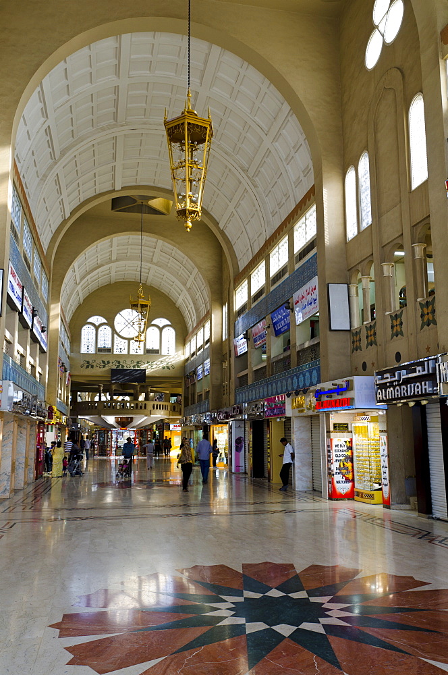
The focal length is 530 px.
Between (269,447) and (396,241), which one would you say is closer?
(396,241)

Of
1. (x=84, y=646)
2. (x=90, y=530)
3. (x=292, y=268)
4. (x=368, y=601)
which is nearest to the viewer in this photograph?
(x=84, y=646)

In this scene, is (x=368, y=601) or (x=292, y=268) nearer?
(x=368, y=601)

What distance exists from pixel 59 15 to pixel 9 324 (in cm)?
792

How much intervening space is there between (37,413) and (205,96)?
36.9 ft

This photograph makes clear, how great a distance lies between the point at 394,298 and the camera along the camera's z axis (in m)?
11.0

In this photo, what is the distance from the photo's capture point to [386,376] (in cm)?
1016

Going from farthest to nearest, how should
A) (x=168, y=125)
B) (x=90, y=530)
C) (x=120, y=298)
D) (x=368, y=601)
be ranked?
(x=120, y=298), (x=168, y=125), (x=90, y=530), (x=368, y=601)

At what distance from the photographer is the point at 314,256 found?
14375 mm

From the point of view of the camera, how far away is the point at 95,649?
3.55 m

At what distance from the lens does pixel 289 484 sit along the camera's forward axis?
1638 centimetres

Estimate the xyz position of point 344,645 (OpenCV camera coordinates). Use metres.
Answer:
(0.81, 2.07, 3.56)

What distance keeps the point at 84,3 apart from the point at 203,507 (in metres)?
12.1

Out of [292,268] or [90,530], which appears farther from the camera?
[292,268]

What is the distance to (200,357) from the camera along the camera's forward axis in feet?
100

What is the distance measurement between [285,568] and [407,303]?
612 centimetres

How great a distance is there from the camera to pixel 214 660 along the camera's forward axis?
11.0 ft

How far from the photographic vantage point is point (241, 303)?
22.5 metres

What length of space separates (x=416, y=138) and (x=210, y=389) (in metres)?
17.3

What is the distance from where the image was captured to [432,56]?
8.99 m

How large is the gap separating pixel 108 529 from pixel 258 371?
40.2 feet

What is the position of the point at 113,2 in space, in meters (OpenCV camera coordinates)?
(-2.71, -8.19, 12.96)

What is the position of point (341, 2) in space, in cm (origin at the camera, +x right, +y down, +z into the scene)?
(302, -865, 1370)
